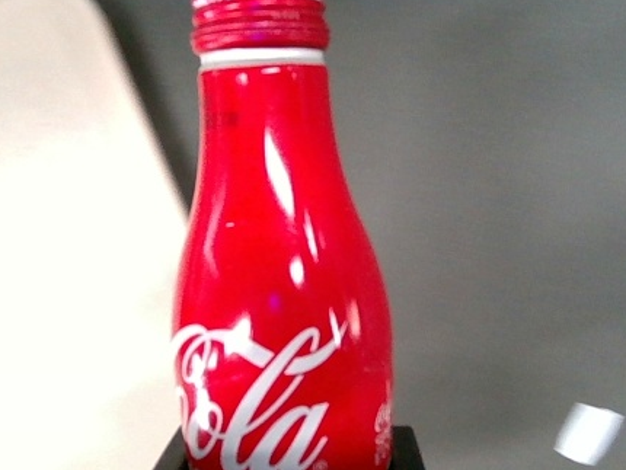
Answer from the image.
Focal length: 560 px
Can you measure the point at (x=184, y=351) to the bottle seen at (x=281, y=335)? The point at (x=184, y=351) and the bottle seen at (x=281, y=335) are 2.5 cm apart.
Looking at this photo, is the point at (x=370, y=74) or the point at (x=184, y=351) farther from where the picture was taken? Between the point at (x=370, y=74) and the point at (x=184, y=351), the greater distance from the camera belongs to the point at (x=370, y=74).
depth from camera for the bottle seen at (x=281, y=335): The photo places the bottle seen at (x=281, y=335) at a depth of 11.6 cm.
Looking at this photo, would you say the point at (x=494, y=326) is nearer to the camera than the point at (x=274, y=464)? no
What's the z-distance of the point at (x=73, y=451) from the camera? The point at (x=73, y=451) appears at a camera distance of 26.9 cm.
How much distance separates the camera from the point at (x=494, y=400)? The photo places the point at (x=494, y=400) at a depth of 25.2 cm.
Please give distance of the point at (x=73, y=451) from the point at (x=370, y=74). Between the point at (x=73, y=451) and the point at (x=370, y=74), the distance is 22.4 cm.
